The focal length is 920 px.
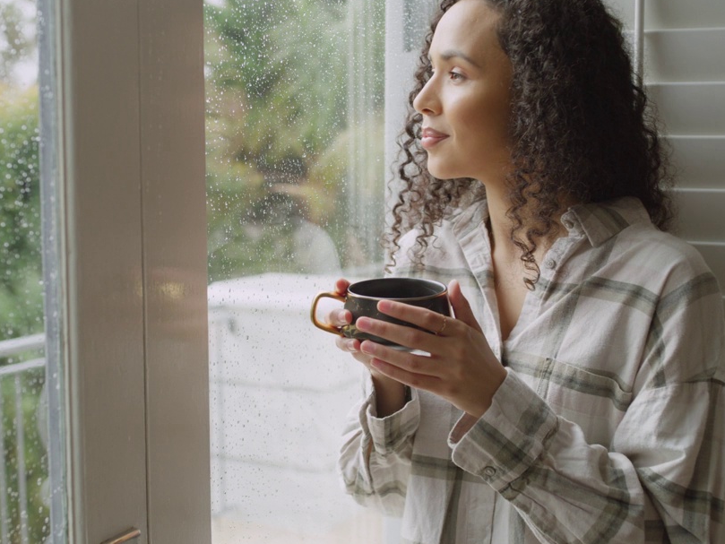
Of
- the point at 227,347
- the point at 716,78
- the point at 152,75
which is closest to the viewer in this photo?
the point at 152,75

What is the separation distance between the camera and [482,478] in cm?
101

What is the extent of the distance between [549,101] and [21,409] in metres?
0.71

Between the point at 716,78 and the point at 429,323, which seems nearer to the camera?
the point at 429,323

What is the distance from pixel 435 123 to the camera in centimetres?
117

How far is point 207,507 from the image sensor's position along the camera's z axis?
3.20ft

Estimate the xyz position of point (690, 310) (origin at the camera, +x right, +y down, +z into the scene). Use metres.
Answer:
(0.36, 0.04, 1.04)

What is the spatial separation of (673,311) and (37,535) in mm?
702

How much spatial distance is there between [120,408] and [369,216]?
0.68m

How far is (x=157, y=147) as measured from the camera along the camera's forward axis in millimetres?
874

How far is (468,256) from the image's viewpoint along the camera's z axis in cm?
125

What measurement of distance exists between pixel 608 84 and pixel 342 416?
23.7 inches

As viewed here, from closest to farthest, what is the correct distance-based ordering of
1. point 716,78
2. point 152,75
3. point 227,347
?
point 152,75 → point 227,347 → point 716,78

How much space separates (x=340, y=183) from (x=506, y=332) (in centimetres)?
33

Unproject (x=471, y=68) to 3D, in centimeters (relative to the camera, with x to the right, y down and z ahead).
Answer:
(14, -25, 115)

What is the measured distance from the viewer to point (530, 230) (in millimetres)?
1179

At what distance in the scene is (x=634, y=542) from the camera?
1001mm

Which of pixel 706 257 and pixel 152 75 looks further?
pixel 706 257

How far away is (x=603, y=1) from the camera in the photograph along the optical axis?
1.40 m

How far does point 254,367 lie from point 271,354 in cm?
4

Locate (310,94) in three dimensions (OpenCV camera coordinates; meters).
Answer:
(-0.07, -0.24, 1.24)

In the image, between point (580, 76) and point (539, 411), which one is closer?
point (539, 411)

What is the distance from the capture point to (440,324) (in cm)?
94
